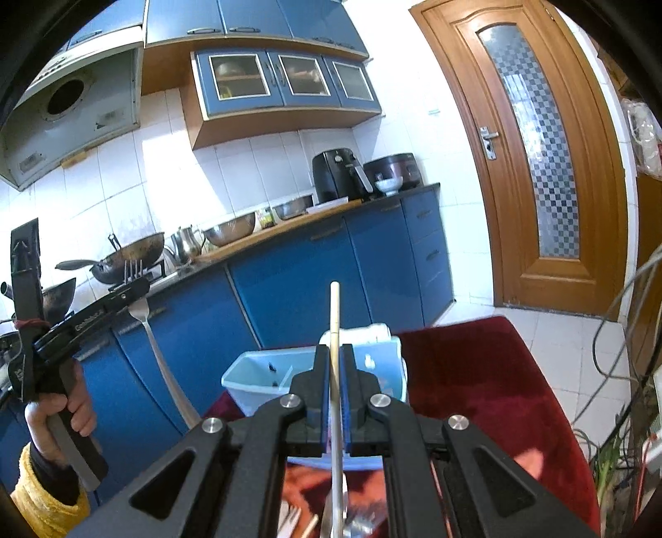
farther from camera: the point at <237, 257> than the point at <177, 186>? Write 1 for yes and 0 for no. 0
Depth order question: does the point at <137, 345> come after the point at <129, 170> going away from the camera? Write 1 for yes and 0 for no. 0
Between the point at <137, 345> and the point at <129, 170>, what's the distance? 84.9 cm.
